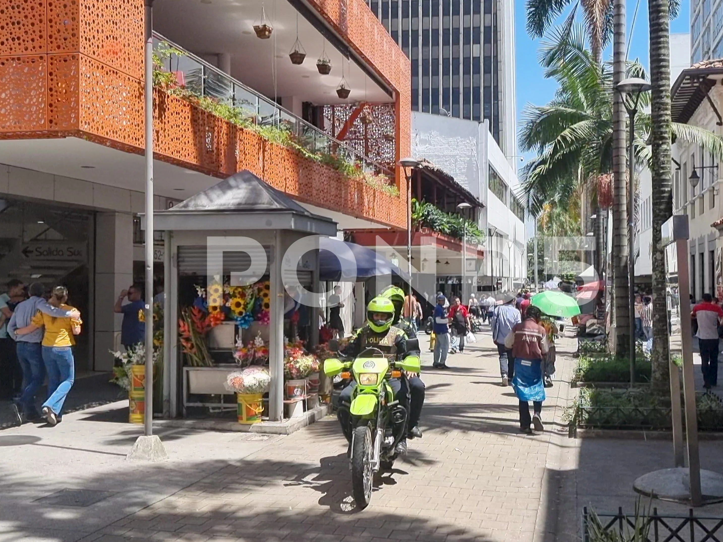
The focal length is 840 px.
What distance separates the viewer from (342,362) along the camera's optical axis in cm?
753

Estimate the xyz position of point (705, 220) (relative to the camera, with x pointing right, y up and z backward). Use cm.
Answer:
(1323, 196, -3180)

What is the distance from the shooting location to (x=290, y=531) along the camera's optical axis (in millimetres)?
6228

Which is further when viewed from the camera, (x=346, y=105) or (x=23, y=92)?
(x=346, y=105)

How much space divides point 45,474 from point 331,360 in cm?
293

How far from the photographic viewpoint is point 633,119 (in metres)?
14.8

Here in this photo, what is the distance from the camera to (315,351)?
12.4 metres

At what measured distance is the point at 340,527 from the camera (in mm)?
6324

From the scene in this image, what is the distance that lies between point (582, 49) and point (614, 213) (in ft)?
30.3

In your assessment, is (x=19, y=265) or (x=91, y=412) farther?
(x=19, y=265)

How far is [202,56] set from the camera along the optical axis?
18520 millimetres

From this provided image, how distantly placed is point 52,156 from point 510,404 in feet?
24.4

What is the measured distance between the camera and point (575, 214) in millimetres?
55986

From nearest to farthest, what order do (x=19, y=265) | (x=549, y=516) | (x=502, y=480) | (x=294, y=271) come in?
1. (x=549, y=516)
2. (x=502, y=480)
3. (x=294, y=271)
4. (x=19, y=265)

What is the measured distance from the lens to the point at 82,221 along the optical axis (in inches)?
606

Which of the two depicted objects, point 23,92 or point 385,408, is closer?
point 385,408

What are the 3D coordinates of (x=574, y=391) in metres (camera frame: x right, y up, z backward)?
(3.71, -2.10, -14.52)

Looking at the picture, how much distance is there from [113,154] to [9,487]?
4856 mm

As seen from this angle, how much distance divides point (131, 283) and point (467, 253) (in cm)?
2320

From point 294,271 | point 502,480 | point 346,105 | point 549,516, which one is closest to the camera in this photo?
point 549,516

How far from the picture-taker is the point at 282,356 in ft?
34.4

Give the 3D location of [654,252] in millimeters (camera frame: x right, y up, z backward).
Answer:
(3959, 253, -11202)

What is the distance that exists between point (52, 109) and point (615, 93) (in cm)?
1090
